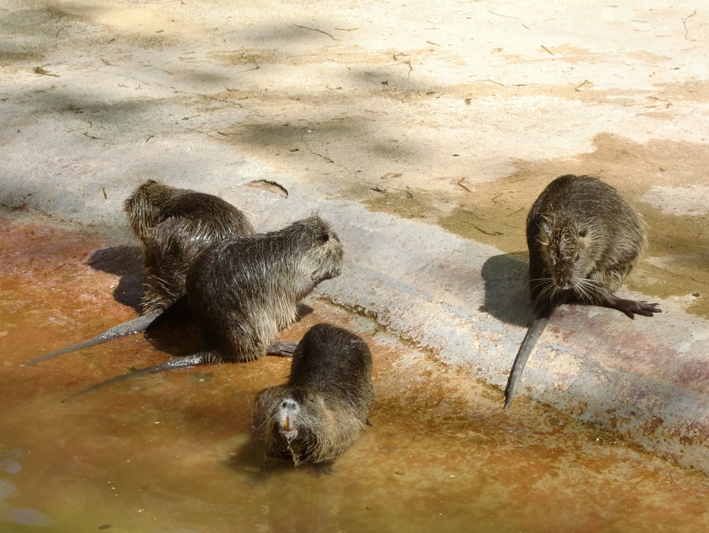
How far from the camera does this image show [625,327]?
12.4 ft

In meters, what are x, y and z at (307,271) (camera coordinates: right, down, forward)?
(-0.20, 0.02, 4.22)

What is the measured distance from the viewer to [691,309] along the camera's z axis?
385cm

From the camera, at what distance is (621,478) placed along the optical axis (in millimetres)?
3343

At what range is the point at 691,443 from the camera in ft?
11.1

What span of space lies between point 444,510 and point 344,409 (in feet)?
1.82

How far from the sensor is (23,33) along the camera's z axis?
24.3 feet

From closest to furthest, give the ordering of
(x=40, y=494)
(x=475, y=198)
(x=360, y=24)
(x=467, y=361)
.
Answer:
(x=40, y=494)
(x=467, y=361)
(x=475, y=198)
(x=360, y=24)

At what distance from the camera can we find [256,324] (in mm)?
4172

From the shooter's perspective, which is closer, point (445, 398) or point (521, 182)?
point (445, 398)

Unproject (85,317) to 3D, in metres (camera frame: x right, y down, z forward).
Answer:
(-1.25, 0.24, 4.62)

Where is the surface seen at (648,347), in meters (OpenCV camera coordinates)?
(1.11, 0.30, 3.67)

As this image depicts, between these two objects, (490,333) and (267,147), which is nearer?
(490,333)

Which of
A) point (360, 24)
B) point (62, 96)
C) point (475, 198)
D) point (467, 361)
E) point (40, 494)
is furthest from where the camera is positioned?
point (360, 24)

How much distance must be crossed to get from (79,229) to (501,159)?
2.30 meters

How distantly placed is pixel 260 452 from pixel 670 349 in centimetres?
156

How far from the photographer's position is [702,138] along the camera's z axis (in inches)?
217

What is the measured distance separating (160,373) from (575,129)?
9.55 feet

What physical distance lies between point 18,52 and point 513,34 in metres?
3.56

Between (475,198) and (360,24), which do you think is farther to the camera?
(360,24)

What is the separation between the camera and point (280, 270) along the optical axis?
422 centimetres

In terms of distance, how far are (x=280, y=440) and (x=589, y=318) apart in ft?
4.42

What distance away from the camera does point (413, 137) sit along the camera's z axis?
570cm
